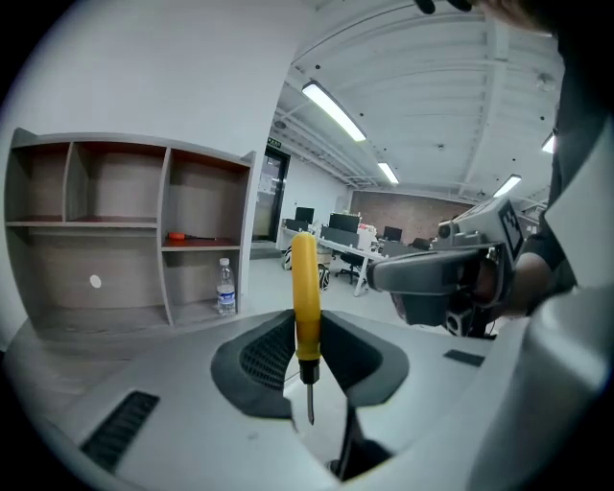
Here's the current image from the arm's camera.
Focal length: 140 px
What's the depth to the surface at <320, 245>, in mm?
I'd say 3058 mm.
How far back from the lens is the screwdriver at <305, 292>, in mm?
Somewhere near 102 mm.
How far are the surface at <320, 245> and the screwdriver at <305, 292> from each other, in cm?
Best guess: 297.0 cm.
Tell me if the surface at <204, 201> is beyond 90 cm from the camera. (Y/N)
N.
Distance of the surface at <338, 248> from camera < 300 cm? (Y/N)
Y.
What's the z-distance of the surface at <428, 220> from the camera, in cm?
Somewhere near 357.6 cm.
